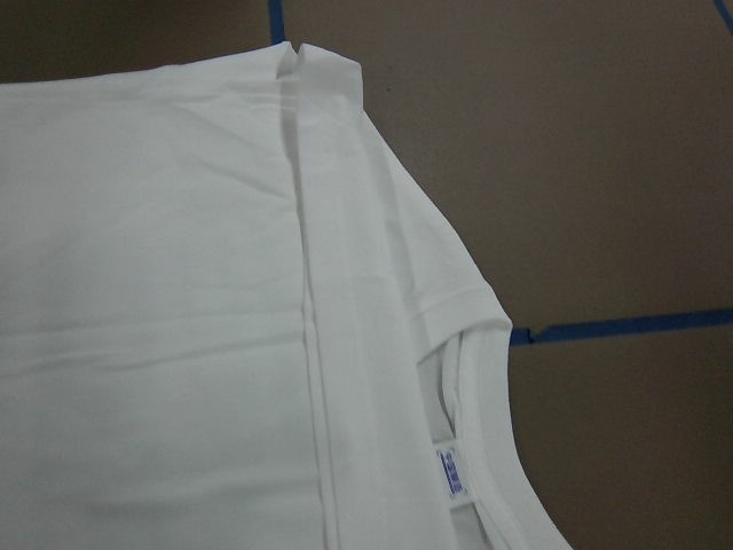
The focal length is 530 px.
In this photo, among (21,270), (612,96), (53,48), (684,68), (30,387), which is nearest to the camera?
(30,387)

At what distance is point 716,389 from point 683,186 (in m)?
0.15

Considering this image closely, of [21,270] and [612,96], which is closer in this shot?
[21,270]

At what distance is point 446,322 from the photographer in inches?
11.66

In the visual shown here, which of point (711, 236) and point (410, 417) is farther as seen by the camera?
point (711, 236)

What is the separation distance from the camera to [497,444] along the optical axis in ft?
0.89

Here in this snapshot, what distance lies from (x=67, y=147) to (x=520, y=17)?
352 mm

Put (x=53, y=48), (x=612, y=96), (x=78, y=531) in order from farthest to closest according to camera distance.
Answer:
(x=612, y=96)
(x=53, y=48)
(x=78, y=531)

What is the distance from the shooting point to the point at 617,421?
0.29m

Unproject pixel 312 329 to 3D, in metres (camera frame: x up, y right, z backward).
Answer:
(-0.030, -0.030, -0.286)

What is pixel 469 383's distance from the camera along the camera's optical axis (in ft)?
0.93

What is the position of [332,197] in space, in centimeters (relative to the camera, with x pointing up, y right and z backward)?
(4.7, -2.2, -32.8)

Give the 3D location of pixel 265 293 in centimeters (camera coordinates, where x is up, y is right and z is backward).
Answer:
(-1.1, -5.7, -29.1)

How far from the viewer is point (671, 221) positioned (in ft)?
1.19

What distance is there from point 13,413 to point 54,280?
0.07m

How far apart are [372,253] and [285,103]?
0.12 metres

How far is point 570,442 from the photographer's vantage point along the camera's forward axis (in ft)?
0.93

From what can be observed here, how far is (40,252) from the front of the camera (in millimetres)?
282

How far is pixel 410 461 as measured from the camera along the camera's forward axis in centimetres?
26.2

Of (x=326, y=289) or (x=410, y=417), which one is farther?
(x=326, y=289)

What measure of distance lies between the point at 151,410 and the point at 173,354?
2.9 cm

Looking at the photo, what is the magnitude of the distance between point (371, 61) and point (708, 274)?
27.3cm

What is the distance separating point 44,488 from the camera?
234mm
